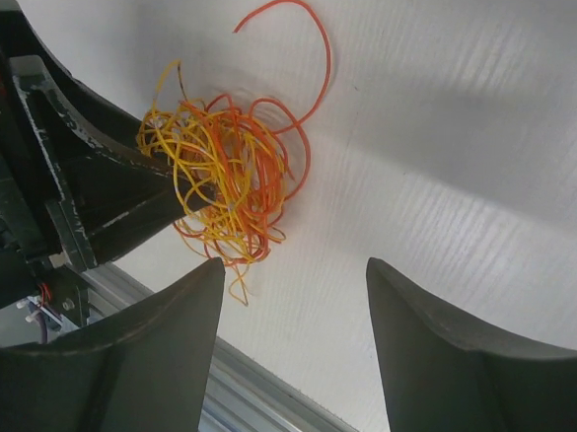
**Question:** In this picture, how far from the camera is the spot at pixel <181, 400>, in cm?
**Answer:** approximately 9.8 cm

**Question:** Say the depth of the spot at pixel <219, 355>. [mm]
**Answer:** approximately 336 mm

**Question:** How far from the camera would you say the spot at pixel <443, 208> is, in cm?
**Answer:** approximately 19.6 cm

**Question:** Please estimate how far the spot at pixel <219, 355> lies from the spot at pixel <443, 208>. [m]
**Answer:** approximately 0.234 m

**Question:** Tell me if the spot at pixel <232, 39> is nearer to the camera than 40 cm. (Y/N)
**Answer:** Y

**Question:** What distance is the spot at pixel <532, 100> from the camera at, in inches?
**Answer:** approximately 6.4 in

